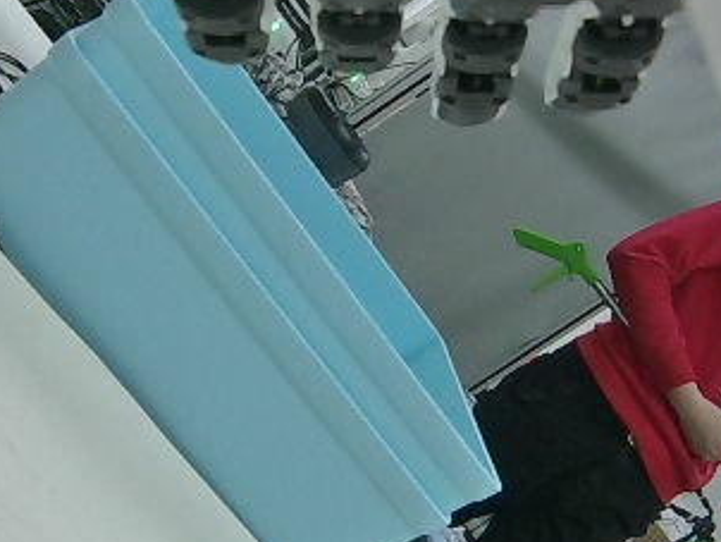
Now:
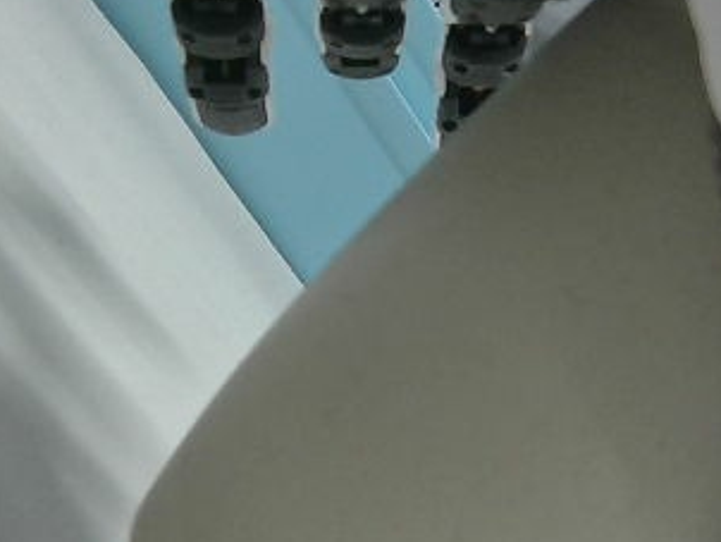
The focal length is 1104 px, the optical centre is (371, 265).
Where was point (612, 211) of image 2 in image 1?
out of view
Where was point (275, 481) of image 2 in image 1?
out of view
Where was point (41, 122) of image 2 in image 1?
out of view
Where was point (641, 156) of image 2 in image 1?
out of view
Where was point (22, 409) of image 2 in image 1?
out of view
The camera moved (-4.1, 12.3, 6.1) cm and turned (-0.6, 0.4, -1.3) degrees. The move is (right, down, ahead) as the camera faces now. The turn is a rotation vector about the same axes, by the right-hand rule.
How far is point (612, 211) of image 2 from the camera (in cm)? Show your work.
Same point in image 1: out of view, so can't triangulate
Depth by eye ~ 10.2 cm
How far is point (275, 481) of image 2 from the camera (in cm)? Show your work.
Same point in image 1: out of view, so can't triangulate
Depth by eye ~ 12.4 cm
